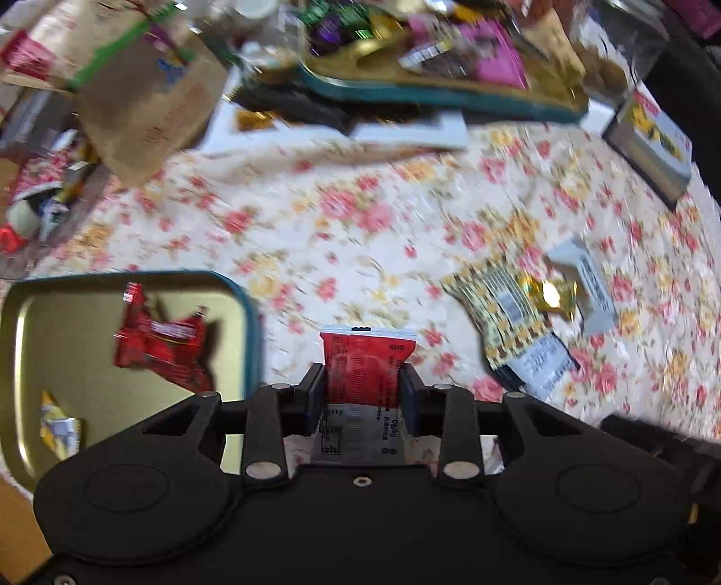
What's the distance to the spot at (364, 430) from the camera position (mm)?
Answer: 140 millimetres
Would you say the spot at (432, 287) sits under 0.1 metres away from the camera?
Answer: No
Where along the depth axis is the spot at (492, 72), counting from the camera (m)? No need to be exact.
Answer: 0.23 metres
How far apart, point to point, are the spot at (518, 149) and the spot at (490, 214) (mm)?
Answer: 73 millimetres
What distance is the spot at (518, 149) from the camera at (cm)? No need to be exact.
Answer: 25 centimetres
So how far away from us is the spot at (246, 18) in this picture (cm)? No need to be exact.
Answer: 25 centimetres
